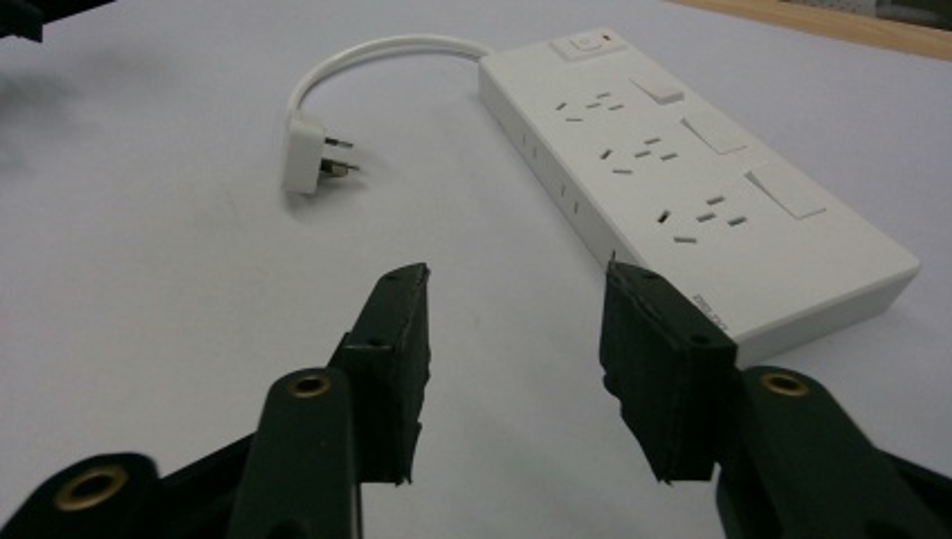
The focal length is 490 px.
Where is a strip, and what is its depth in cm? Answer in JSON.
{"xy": [694, 187], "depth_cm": 19.8}
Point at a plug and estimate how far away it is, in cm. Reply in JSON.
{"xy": [306, 158], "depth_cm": 23.1}
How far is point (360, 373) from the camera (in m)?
0.07
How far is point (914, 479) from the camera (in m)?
0.06
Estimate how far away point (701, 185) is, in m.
0.20
